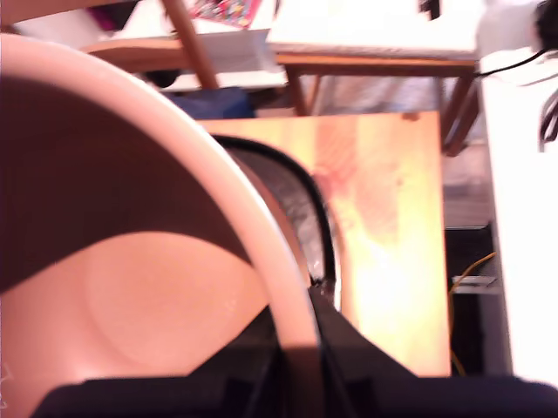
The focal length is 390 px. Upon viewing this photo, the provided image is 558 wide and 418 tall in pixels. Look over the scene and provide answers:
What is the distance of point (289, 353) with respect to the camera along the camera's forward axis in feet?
0.299

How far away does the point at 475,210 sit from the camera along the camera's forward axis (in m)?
0.985

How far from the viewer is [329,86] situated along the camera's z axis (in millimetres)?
1261

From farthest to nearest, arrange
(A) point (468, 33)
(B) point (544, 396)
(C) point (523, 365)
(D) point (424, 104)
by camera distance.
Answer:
(D) point (424, 104) > (A) point (468, 33) > (C) point (523, 365) > (B) point (544, 396)

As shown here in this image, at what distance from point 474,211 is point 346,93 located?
1.722 ft

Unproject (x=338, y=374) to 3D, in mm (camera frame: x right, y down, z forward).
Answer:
(11, 34, 80)

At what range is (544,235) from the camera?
382mm

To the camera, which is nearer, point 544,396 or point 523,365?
point 544,396

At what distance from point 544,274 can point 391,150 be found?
0.629 ft

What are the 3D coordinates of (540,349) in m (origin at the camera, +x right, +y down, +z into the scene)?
(0.227, 0.126, 0.348)

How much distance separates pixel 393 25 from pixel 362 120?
207mm

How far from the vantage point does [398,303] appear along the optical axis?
0.373 metres

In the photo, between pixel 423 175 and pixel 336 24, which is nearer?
pixel 423 175

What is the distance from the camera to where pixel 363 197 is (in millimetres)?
427

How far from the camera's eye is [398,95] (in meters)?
1.201

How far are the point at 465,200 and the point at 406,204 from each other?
0.670m

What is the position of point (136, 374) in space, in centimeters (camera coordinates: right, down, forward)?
(-6.1, 7.0, 16.6)

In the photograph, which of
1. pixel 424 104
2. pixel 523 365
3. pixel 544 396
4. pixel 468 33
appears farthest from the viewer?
pixel 424 104

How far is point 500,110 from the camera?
0.436m

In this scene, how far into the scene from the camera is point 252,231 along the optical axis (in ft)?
0.286

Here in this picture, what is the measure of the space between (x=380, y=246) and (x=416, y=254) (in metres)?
0.035

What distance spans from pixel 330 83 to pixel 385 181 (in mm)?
916
